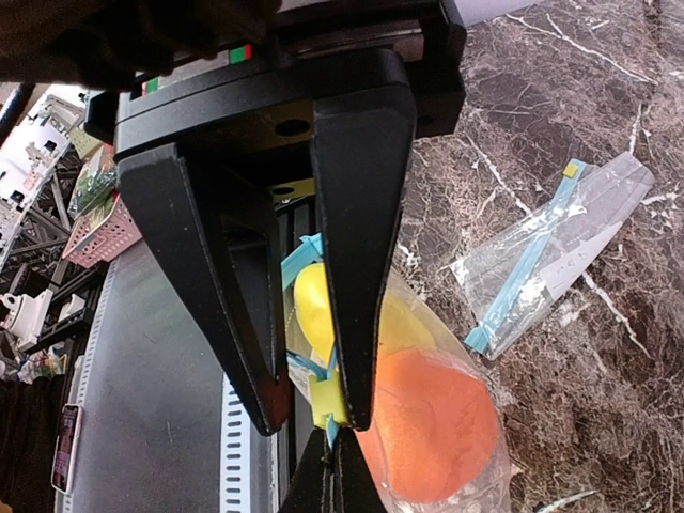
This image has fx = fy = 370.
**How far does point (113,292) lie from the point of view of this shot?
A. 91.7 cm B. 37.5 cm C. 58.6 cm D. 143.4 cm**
C. 58.6 cm

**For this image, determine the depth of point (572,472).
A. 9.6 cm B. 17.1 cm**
B. 17.1 cm

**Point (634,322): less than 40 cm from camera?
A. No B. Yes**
B. Yes

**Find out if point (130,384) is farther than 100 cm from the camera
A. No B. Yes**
A. No

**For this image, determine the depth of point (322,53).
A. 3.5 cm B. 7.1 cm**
B. 7.1 cm

